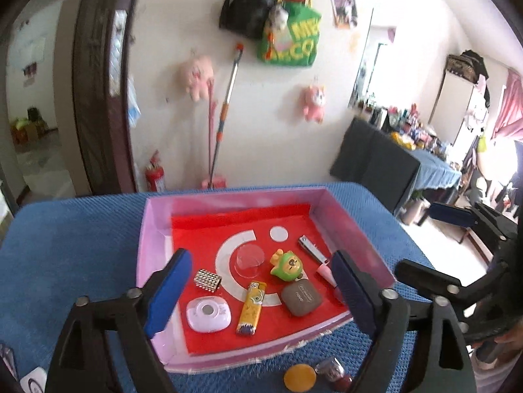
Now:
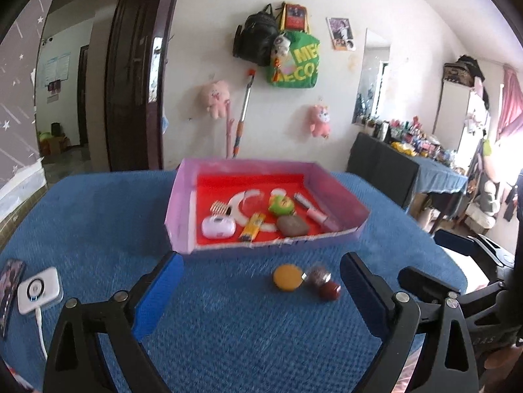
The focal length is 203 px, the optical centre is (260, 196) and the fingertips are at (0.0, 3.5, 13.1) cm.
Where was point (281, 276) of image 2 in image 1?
[292, 380]
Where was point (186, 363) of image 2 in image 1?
out of view
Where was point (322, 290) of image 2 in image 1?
[337, 384]
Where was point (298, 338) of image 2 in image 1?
out of view
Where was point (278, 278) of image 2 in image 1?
[289, 382]
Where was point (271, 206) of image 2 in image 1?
[274, 269]
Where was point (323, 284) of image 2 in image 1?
[338, 380]
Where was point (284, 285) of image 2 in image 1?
[297, 389]
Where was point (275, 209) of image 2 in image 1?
[280, 275]
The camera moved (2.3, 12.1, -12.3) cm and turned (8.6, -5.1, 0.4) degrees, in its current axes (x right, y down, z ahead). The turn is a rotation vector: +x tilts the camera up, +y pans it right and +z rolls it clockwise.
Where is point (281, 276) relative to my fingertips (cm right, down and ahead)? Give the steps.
Same point in image 1: (292, 380)
Lens distortion: too large to triangulate
Estimated depth ≈ 24.0 cm
Right of the camera ≈ 2.7 cm
Down from the camera ≈ 9.9 cm
From the fingertips = (right, down, depth) - fingertips = (2.7, 9.9, 24.0) - (0.0, 3.5, 13.1) = (2.7, 6.4, 10.9) cm
Is that point where the fingertips would close? no
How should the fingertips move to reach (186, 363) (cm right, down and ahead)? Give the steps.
Same point in image 1: out of view, so can't triangulate
Estimated depth ≈ 13.7 cm
Right of the camera ≈ -7.2 cm
Down from the camera ≈ 16.2 cm
From the fingertips = (right, down, depth) - fingertips = (-7.2, 16.2, 13.7) - (0.0, 3.5, 13.1) = (-7.2, 12.7, 0.6) cm
Is that point where the fingertips would close? no
